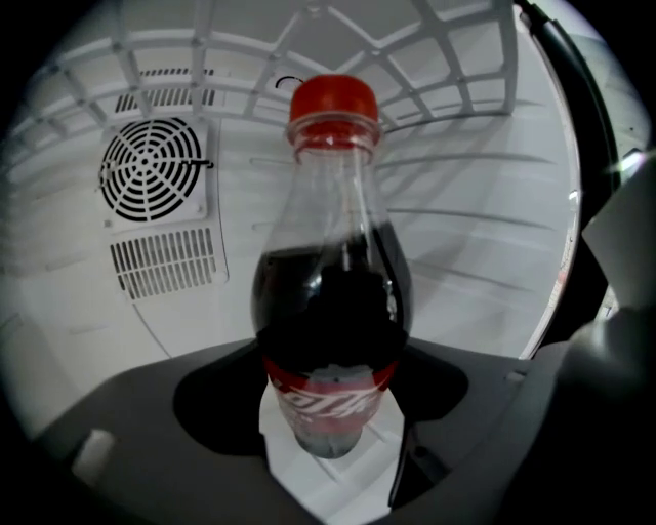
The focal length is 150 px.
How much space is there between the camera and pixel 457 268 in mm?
92

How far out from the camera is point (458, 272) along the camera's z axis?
92mm

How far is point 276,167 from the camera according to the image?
0.419ft

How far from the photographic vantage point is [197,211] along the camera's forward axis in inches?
3.67

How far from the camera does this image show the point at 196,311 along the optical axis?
112 mm

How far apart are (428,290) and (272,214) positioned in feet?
0.50

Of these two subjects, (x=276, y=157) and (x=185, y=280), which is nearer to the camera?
(x=185, y=280)

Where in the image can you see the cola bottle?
(331, 298)

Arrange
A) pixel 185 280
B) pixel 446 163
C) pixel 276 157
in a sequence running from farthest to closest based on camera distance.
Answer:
pixel 276 157, pixel 185 280, pixel 446 163

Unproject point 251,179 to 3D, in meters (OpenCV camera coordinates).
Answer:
(-0.066, -0.072, 0.117)

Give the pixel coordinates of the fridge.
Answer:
[482, 256]

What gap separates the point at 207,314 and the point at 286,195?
13.6 cm

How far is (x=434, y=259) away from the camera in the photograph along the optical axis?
0.10 m

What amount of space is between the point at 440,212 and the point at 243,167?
0.524 feet

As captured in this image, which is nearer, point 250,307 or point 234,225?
point 234,225

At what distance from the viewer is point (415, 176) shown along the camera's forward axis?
0.333ft

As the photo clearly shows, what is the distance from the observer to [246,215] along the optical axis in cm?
12.3

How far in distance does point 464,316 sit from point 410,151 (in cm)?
13.5

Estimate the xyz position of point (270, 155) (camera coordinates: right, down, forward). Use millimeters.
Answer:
(-52, -99, 121)
